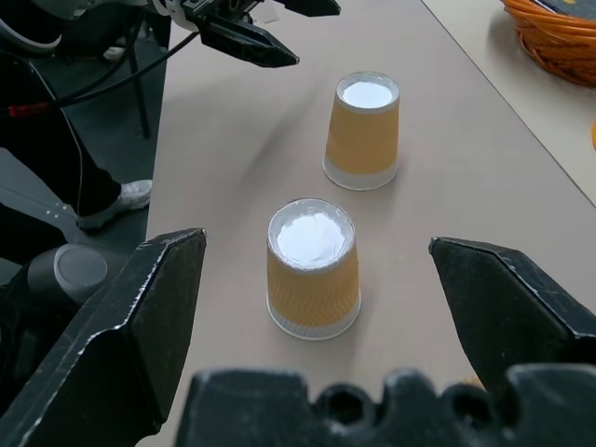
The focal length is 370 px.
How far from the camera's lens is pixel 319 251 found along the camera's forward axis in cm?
21.6

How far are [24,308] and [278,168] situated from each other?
0.994 ft

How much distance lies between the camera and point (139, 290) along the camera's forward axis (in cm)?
6.4

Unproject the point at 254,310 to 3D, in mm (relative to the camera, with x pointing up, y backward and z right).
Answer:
(-68, -280, -30)

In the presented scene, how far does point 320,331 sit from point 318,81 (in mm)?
335

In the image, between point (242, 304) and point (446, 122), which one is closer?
point (242, 304)

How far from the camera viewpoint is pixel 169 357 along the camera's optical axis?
0.236 feet

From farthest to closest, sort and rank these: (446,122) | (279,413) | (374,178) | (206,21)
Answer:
(446,122) → (374,178) → (206,21) → (279,413)

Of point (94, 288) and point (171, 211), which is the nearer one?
point (171, 211)

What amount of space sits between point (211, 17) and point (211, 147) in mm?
142

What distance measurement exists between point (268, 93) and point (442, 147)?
217mm

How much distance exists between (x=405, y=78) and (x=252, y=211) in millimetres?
286

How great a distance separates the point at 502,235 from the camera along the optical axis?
0.310m

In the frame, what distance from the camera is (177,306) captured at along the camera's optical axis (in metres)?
0.077

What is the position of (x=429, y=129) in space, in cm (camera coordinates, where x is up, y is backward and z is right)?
(10.1, -40.2, 14.9)

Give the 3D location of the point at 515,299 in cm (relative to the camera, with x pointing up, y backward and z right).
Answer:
(-1.5, -6.9, 4.2)

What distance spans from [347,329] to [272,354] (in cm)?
5.7

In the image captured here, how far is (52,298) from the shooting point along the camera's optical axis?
421 mm

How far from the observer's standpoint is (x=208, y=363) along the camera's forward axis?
0.257 m

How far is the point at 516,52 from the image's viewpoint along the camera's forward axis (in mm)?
490

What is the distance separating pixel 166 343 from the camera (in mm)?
70

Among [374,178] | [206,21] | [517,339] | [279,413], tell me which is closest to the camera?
[279,413]

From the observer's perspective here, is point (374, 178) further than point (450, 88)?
No
